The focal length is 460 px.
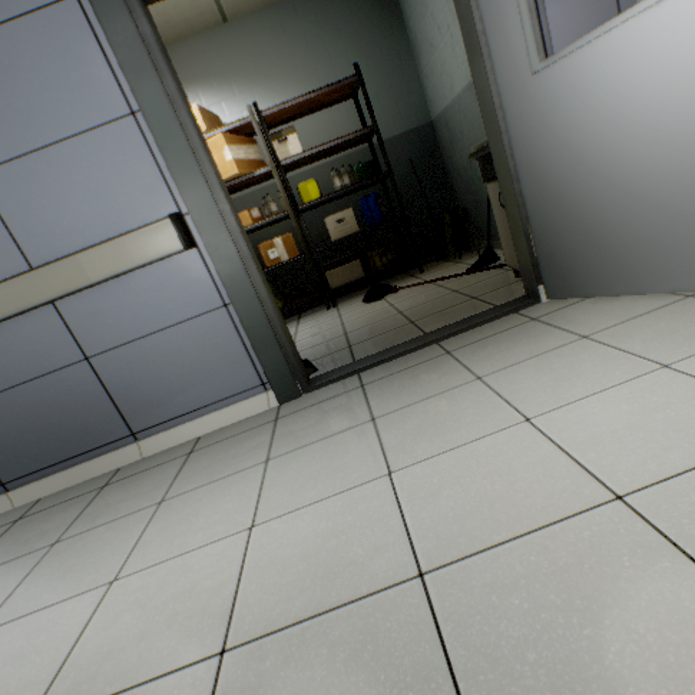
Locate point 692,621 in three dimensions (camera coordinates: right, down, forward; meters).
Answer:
(0.58, 0.46, 0.69)

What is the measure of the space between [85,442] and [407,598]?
94.6 inches

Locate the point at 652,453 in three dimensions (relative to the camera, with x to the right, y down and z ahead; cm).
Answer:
(79, 28, 111)

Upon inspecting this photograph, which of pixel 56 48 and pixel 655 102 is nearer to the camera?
pixel 655 102

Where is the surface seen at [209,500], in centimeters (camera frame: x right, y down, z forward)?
(-55, 63, 184)

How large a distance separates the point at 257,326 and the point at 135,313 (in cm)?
65

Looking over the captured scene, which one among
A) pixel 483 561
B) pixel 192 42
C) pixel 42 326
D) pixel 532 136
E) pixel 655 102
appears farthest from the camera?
pixel 192 42

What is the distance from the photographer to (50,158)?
2414 millimetres

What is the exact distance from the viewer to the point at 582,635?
74 cm

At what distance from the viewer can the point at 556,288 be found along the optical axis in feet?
8.23

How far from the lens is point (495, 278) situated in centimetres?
381

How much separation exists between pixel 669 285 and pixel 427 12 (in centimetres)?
435

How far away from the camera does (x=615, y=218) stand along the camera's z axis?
2088 millimetres

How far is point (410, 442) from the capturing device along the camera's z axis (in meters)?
1.67

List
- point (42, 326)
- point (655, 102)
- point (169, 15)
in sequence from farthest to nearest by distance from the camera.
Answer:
point (169, 15) > point (42, 326) > point (655, 102)

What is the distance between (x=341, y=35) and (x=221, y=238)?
4.50 meters

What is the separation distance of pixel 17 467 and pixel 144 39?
93.0 inches

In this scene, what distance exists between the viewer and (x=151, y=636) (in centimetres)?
118

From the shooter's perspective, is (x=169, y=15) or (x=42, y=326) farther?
(x=169, y=15)

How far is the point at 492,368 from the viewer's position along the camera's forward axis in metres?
2.03

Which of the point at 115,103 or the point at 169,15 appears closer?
the point at 115,103

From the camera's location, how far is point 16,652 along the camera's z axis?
1353 mm

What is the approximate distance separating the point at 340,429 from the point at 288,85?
516cm
